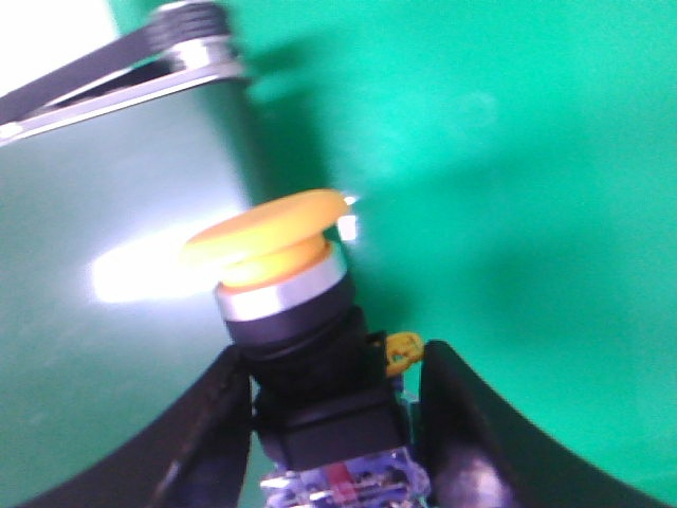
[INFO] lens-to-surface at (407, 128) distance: 0.237 metres
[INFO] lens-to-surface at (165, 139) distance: 0.179 metres
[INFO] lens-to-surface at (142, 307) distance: 0.187 metres
